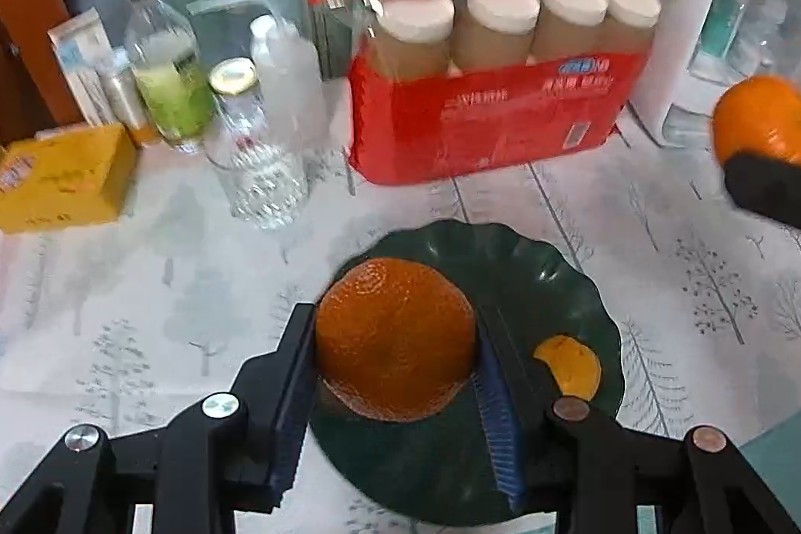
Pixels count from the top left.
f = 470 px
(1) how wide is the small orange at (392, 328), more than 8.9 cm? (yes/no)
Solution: no
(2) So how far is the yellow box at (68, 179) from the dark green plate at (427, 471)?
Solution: approx. 43 cm
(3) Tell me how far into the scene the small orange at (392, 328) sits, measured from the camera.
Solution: approx. 10 cm
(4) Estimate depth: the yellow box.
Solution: approx. 41 cm
